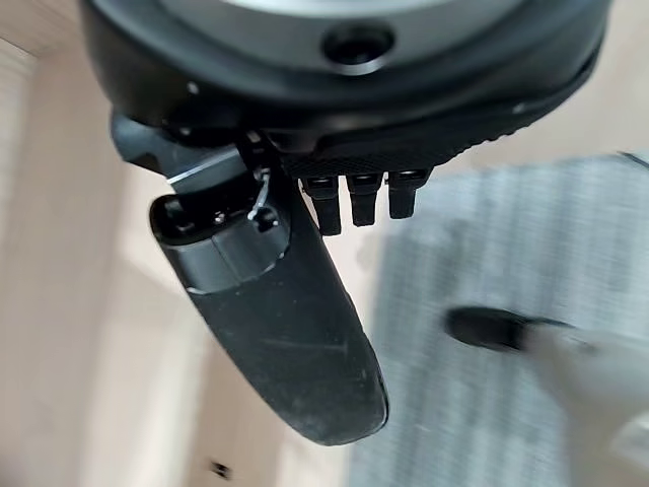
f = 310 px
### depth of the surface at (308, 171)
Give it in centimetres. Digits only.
7.1

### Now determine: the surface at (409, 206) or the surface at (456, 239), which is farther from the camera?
surface at (456, 239)

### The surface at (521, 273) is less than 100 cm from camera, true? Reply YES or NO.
YES

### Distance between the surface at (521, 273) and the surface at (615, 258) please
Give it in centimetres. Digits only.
13.6

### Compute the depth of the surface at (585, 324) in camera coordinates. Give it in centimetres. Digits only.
49.1

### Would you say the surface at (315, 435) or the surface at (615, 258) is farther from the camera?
surface at (615, 258)

